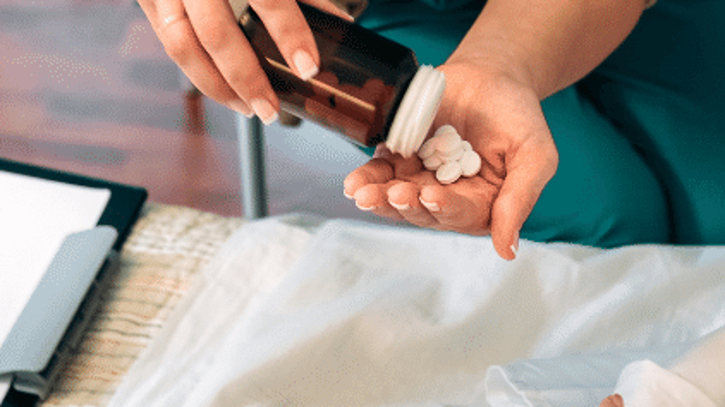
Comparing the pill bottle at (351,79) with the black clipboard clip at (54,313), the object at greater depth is the black clipboard clip.
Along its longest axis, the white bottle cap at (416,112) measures 42 mm.
